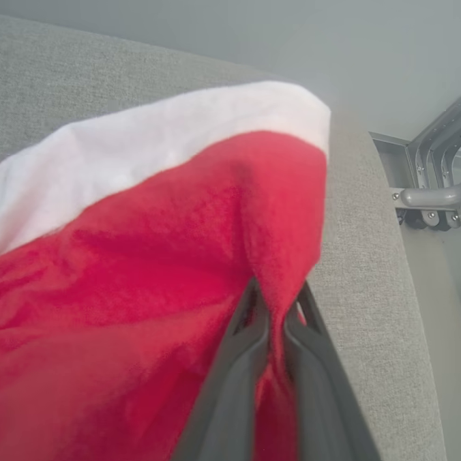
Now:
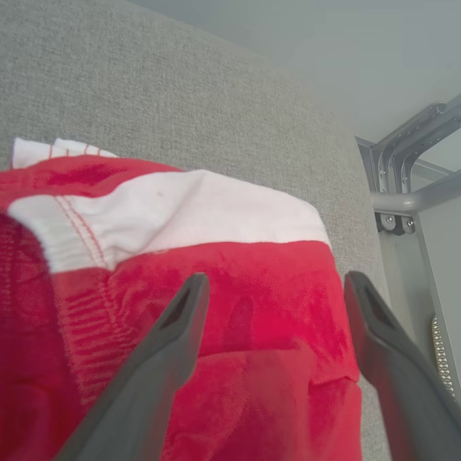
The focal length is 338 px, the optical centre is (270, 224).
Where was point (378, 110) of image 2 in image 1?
[409, 108]
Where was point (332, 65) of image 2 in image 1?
[355, 71]
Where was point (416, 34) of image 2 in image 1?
[435, 28]
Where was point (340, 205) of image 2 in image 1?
[353, 197]
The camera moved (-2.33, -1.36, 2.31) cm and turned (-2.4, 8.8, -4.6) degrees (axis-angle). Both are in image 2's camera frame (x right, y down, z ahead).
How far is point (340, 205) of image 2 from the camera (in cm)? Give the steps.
In image 1: (353, 197)
Lens distortion: small
Without the rotation = (353, 197) rotated by (2.4, -8.8, 4.6) degrees = (302, 188)
Shift in x = 302 - 340 = -38 px
Pixels from centre = 302 - 270 = 32 px
Depth = (focal length * move right - pixels from centre * move ahead) / shift = (338 * (-2.33) - 32 * 2.31) / (-38) = (-787.54 - 73.92) / (-38) = -861.46 / (-38) = 22.7 cm
